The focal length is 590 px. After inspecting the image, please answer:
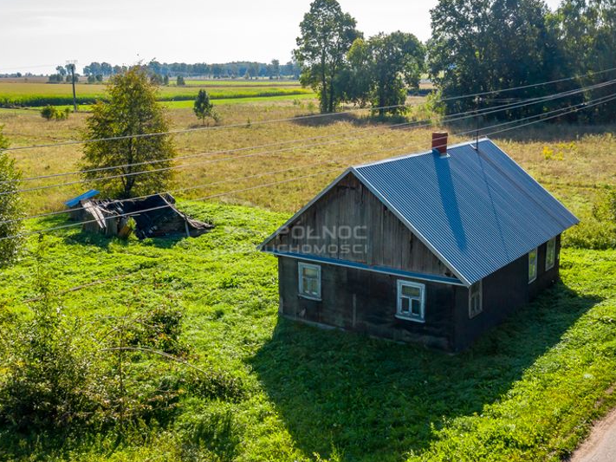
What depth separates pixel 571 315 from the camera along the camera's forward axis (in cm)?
2075

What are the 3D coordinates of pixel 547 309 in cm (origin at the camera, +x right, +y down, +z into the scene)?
(869, 285, 2168)

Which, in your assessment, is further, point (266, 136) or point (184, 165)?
point (266, 136)

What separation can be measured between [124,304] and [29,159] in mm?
36754

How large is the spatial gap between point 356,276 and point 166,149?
70.3 ft

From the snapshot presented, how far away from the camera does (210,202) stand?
39340mm

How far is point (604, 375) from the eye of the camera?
1664 cm

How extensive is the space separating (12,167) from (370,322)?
1583 cm

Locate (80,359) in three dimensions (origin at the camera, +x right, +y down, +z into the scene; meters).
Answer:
(-6.00, 3.38, 15.48)

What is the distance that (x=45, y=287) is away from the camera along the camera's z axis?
16.2 meters

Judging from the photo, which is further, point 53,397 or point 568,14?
point 568,14

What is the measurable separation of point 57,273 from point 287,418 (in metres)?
15.3

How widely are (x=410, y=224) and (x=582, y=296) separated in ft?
29.6

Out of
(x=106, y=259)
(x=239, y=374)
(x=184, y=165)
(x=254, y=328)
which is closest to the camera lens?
(x=239, y=374)

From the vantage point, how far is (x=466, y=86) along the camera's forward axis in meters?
76.7

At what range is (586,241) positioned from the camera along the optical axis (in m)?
28.8

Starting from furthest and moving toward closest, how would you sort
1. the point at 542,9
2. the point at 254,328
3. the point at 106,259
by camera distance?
1. the point at 542,9
2. the point at 106,259
3. the point at 254,328

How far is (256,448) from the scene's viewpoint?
14.1 m

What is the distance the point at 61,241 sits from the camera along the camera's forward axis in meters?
30.5

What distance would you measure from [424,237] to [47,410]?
1151 cm

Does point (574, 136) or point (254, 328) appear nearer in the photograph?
point (254, 328)

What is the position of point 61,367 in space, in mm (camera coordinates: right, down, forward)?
(-6352, 3522, 15106)

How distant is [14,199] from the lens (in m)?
23.6
